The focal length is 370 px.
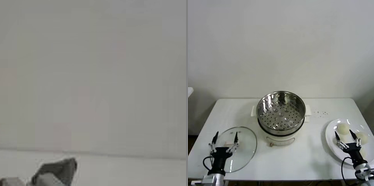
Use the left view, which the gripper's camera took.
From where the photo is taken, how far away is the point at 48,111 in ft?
2.183

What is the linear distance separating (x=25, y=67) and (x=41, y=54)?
0.037 metres

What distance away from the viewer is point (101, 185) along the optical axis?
0.544 meters

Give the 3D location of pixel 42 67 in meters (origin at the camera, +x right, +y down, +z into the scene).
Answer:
(-0.085, -0.044, 0.652)

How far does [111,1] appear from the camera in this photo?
60.2 centimetres

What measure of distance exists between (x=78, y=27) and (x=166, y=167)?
27.2 centimetres

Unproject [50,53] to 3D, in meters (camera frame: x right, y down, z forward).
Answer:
(-0.071, -0.067, 0.644)

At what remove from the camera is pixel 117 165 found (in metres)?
0.614

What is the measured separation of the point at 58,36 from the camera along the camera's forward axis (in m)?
0.635

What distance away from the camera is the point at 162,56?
0.600 m

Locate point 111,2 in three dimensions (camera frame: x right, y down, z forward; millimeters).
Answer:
(32, -148, 603)

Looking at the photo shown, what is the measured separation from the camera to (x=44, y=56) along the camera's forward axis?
64.7cm

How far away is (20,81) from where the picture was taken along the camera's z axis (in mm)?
665

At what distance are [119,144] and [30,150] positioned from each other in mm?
163

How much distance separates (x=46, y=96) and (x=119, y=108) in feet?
0.423

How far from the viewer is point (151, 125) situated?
629 mm

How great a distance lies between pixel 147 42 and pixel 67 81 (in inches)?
6.04

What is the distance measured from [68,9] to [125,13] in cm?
9.6
